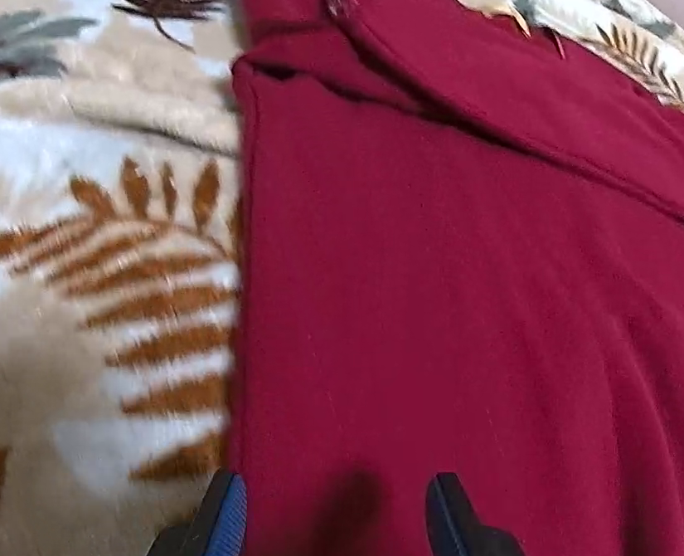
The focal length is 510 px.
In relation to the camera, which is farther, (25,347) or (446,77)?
(446,77)

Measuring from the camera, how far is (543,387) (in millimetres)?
175

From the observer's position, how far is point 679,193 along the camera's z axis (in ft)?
0.918

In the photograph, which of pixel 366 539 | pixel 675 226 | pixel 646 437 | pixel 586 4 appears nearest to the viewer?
pixel 366 539

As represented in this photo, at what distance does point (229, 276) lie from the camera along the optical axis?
6.80 inches

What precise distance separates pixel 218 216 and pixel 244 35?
5.65 inches

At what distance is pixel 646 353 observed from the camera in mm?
201

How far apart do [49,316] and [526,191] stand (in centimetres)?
21.3

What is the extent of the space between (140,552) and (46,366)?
6.3 cm

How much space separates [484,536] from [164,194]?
0.158 meters

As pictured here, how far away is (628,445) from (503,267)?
0.088 metres

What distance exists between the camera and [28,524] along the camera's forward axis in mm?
111

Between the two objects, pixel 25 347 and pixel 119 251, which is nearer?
pixel 25 347

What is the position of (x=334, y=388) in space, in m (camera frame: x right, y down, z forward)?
(-0.002, 0.034, 0.153)

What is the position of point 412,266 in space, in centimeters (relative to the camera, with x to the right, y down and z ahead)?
(2.6, -0.4, 18.9)

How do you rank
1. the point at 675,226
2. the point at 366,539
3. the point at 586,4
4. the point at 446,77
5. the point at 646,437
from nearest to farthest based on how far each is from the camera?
the point at 366,539
the point at 646,437
the point at 446,77
the point at 675,226
the point at 586,4

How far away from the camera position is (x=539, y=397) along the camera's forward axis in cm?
17.3

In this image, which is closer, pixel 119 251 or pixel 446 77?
pixel 119 251

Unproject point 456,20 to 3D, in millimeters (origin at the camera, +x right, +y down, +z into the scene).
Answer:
(75, -175, 306)

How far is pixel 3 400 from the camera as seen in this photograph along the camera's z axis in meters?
0.127

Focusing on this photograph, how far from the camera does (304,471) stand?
0.446 ft

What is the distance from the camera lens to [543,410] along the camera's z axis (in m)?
0.170

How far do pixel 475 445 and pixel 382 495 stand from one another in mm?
38
